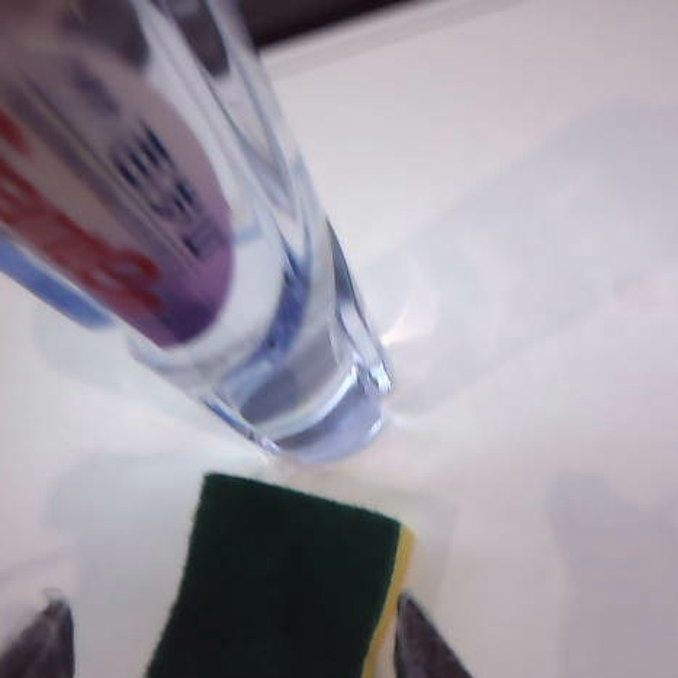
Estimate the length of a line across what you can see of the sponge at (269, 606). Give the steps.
Physical size ≈ 6.6 cm
Edges: (182, 584), (381, 636)
Size in the image = √((381 − 182)² + (636 − 584)²) = 206 px
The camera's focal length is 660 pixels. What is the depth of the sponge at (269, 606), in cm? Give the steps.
Distance = focal length × physical size ÷ size in the image = 660 × 6.6 ÷ 206 = 21.1 cm
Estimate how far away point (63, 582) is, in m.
0.259
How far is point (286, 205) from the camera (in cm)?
12.7
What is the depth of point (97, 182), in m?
0.090
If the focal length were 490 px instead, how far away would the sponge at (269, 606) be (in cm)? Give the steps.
Distance = focal length × physical size ÷ size in the image = 490 × 6.6 ÷ 206 = 15.7 cm
